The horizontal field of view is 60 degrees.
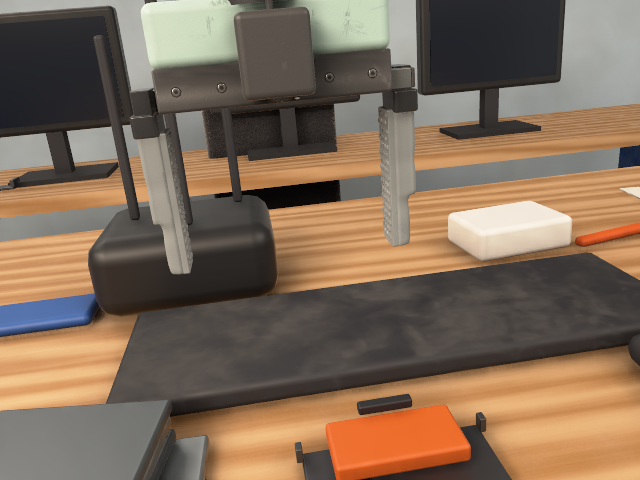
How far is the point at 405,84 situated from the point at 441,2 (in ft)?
4.705

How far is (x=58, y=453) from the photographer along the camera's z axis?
0.382 metres

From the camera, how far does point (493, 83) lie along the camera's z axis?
1.651 meters

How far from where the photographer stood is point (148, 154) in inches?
10.69

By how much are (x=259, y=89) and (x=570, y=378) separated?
1.283ft

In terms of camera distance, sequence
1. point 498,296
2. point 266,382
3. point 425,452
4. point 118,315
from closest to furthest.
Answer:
1. point 425,452
2. point 266,382
3. point 498,296
4. point 118,315

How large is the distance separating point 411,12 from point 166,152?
236.7cm

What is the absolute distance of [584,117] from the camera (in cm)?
183.2

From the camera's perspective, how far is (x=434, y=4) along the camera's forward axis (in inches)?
60.98

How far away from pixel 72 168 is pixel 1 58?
0.326m

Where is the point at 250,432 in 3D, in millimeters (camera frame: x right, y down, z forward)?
(-56, 156, 447)

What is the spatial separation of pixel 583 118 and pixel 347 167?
0.896 metres

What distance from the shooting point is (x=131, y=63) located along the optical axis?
2.298 meters

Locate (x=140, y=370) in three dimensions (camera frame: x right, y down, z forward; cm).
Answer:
(-16.4, 11.9, 50.5)

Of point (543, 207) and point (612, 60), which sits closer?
point (543, 207)

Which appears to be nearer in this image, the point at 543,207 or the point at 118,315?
the point at 118,315

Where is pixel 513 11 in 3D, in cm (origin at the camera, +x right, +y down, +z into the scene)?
(55.5, -65.6, 158.6)

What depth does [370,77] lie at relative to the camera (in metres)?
0.263

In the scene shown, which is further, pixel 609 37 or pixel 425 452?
pixel 609 37

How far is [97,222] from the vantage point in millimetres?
2488

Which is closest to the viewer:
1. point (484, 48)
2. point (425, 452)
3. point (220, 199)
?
point (425, 452)

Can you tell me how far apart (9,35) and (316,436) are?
1.439 m

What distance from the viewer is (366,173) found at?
4.803ft
